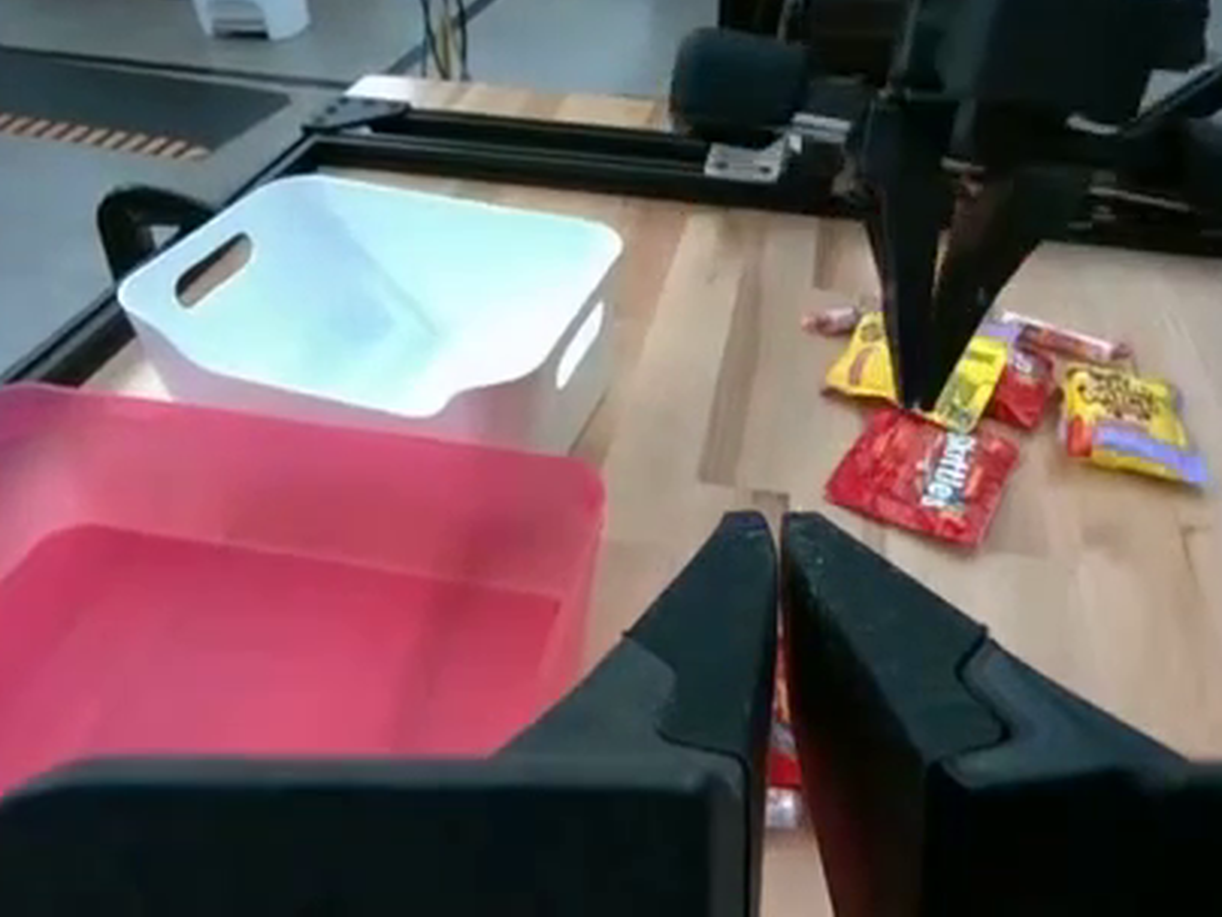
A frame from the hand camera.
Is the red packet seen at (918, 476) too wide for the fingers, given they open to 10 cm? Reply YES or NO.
NO.
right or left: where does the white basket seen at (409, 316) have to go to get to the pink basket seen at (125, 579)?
Left.
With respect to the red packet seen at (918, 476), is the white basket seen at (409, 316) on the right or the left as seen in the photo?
Left.
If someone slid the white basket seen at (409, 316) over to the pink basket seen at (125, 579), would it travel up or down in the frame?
Down.
